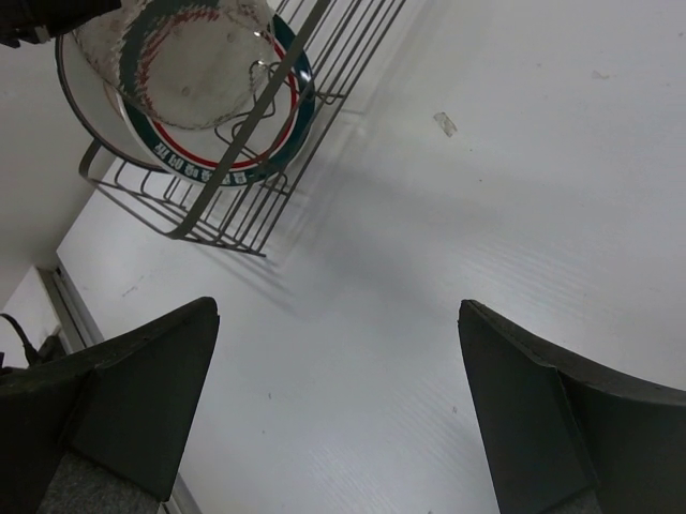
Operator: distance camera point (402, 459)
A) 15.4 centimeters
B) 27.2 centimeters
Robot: B
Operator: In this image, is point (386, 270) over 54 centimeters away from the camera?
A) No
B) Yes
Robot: A
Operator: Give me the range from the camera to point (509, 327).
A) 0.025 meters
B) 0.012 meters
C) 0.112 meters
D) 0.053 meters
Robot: C
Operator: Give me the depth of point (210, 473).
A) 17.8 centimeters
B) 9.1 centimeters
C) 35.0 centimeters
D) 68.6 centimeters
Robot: C
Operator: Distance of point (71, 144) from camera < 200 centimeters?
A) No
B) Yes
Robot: B
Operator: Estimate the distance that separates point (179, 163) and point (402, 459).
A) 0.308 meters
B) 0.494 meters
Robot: A
